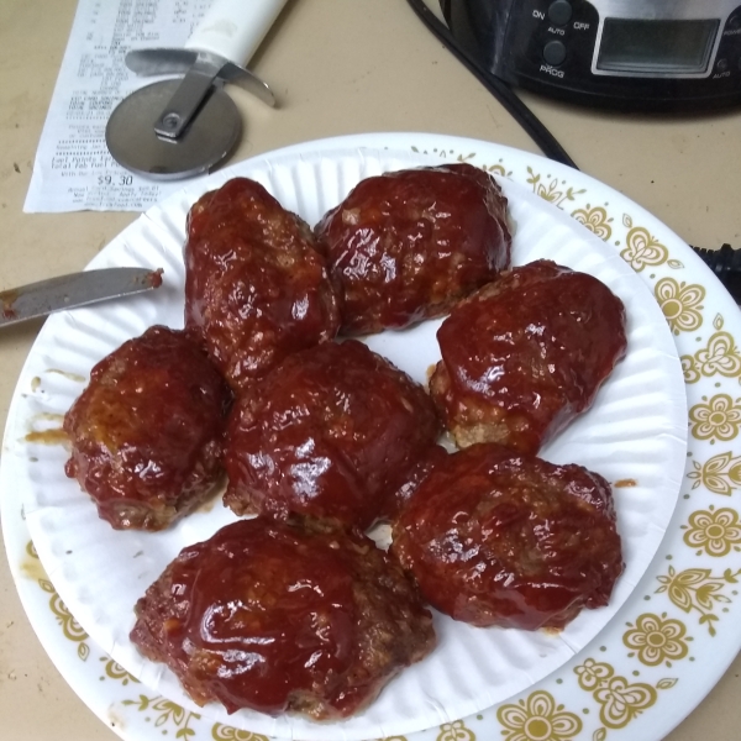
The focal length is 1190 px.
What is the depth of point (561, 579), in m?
0.40
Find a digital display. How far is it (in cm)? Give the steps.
Pixel: (656, 46)
Endpoints: (599, 47), (713, 43)
Apparent size = √((713 - 599)² + (47 - 43)²) = 114 px
Actual size ≈ 4.9 cm
Distance from the camera = focal length × actual size / apparent size = 1190 × 4.9 / 114 = 51.1 cm
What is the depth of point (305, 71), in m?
0.60
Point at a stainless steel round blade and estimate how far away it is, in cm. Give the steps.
Pixel: (171, 152)
Endpoints: (105, 136), (241, 131)
Apparent size = √((241 - 105)² + (136 - 131)²) = 136 px
Actual size ≈ 6.6 cm
Distance from the camera = focal length × actual size / apparent size = 1190 × 6.6 / 136 = 57.8 cm
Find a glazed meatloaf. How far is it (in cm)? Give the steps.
Pixel: (284, 619)
Endpoints: (136, 611), (432, 629)
Apparent size = √((432 - 136)² + (629 - 611)²) = 297 px
Actual size ≈ 9.9 cm
Distance from the camera = focal length × actual size / apparent size = 1190 × 9.9 / 297 = 39.7 cm
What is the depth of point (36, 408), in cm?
46.9
